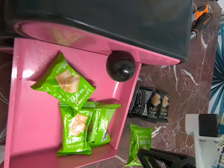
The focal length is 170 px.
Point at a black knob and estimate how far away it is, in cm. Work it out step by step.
Position in the image: (120, 68)
Edge pixels: (106, 66), (136, 66)
Size in pixels = 136 - 106 = 30 px
Physical size ~ 3.0 cm
Distance from the camera = focal length * physical size / size in pixels = 170 * 3.0 / 30 = 17.0 cm
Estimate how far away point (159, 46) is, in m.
0.161
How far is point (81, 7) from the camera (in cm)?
10.8
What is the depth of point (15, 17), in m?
0.104
